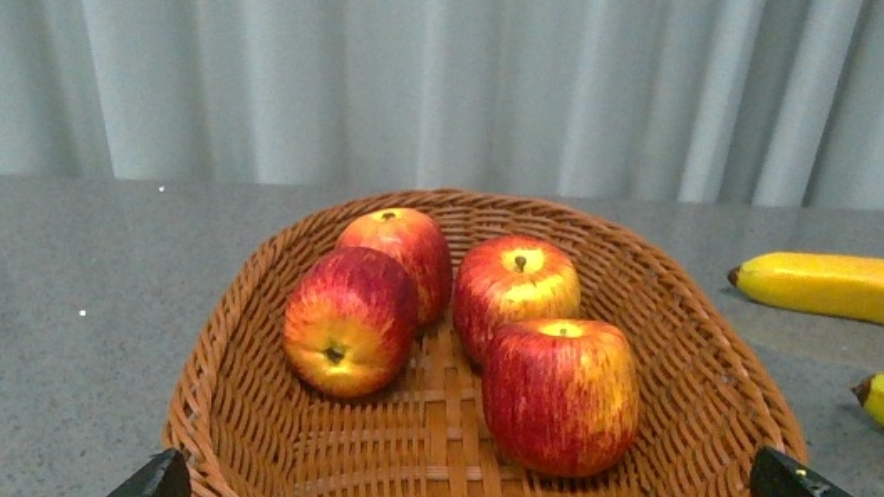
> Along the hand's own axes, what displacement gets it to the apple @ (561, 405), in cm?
right: 5.5 centimetres, down: 9.1 centimetres, forward: 13.2 centimetres
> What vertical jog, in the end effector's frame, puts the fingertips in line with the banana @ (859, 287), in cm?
down: 13.2 centimetres
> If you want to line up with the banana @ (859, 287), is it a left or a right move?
right
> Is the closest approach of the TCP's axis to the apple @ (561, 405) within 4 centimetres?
no
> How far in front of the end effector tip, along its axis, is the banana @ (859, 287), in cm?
31.1 centimetres
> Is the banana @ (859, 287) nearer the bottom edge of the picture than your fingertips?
no
